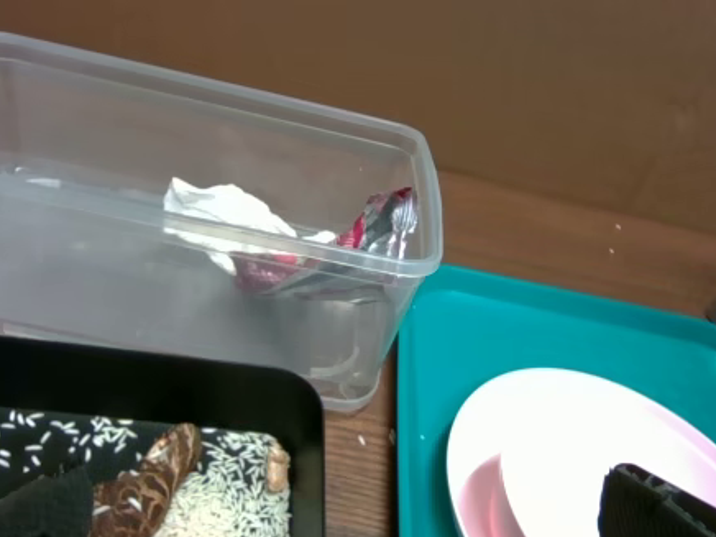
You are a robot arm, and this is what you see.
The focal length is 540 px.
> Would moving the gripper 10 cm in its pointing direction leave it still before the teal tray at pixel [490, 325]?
Yes
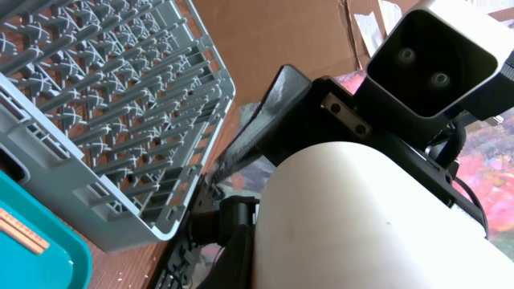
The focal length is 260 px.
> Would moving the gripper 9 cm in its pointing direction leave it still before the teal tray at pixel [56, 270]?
Yes
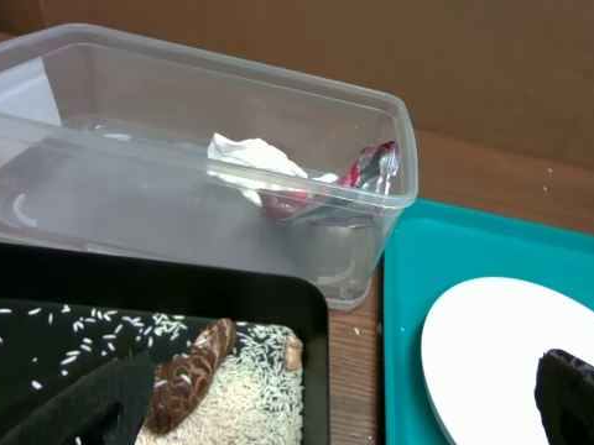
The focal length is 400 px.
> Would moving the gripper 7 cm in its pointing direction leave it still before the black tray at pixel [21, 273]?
Yes
